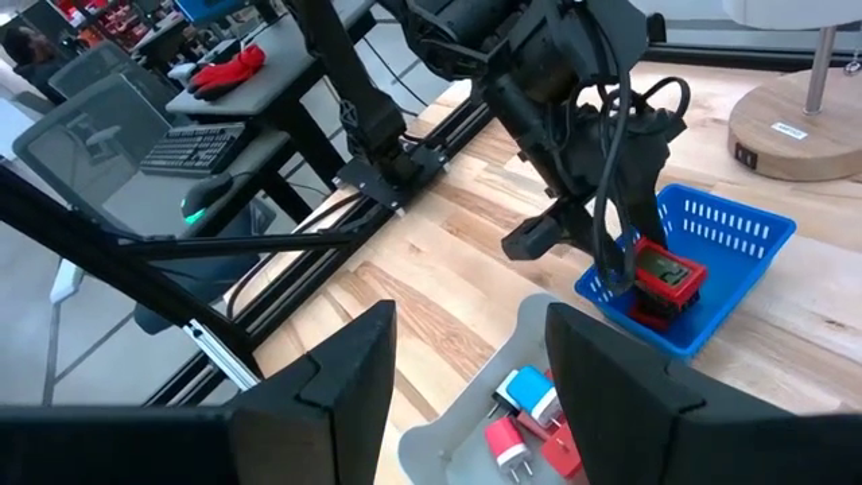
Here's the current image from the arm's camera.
How far left/right must the TCP travel to sit in line with the blue basket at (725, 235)?
A: right by 27 centimeters B: left by 27 centimeters
A: right by 27 centimeters
the pale grey tray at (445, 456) less than 68 centimeters from the end effector fingertips
A: Yes B: No
A: Yes
So how far away from us is the blue basket in this picture?
A: 42 centimeters B: 20 centimeters
A: 42 centimeters
